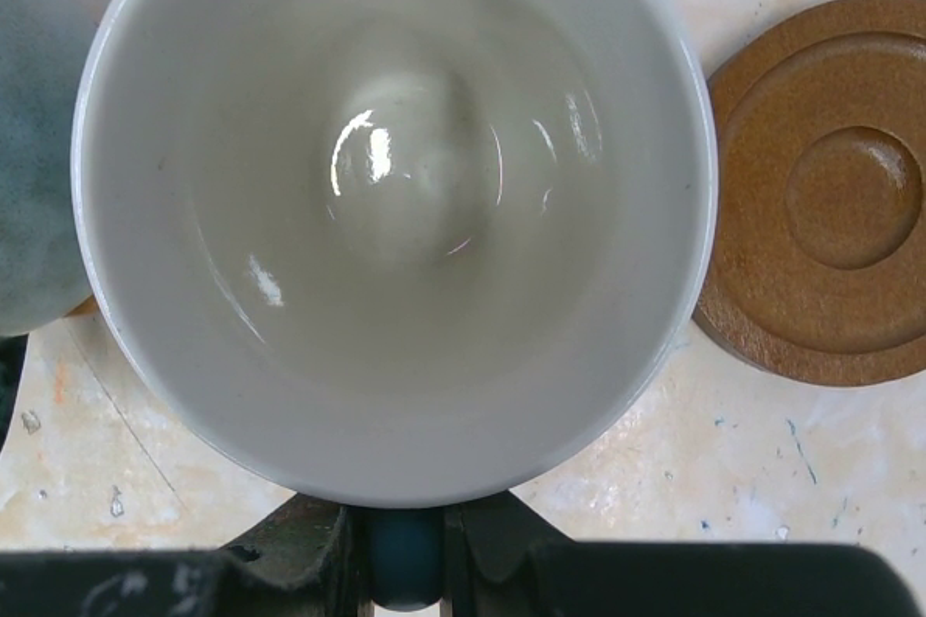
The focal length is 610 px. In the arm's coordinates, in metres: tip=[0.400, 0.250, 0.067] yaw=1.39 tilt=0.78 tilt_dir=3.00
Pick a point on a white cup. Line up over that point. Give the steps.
White cup: pixel (395, 218)
Where the gripper would land: (413, 439)
Gap right in the image ≈ -0.005 m
Gap up in the image ≈ 0.055 m
Image right, in the arm's axes = (cos(yaw), sin(yaw)) = (cos(1.39), sin(1.39)) = (0.180, 0.984)
Image up, in the arm's axes = (-sin(yaw), cos(yaw)) = (-0.984, 0.180)
Move = gap right · image right + gap up · image up = -0.005 · (0.180, 0.984) + 0.055 · (-0.984, 0.180) = (-0.055, 0.005) m
New position = tip + move = (0.400, 0.250) + (-0.055, 0.005) = (0.345, 0.255) m
Distance to move = √((-0.055)² + 0.005²) = 0.055 m
Lined up before moving (within 0.02 m)? 0.055 ≥ 0.02, so no
